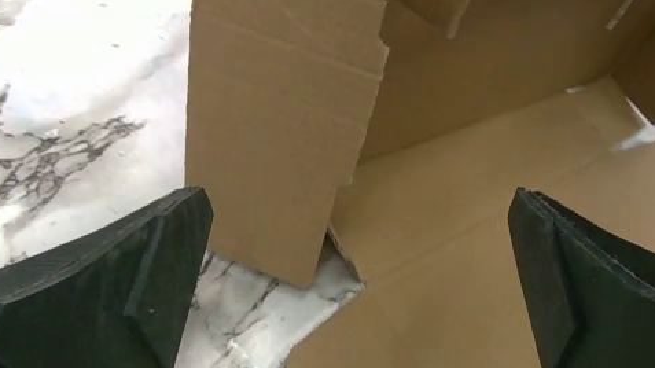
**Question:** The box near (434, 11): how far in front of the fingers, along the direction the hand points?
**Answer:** roughly 6.8 centimetres

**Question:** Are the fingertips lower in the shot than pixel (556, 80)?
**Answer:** yes

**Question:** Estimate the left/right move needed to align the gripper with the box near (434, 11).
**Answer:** 2.5 centimetres to the right

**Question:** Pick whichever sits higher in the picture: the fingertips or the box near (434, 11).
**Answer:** the box near (434, 11)

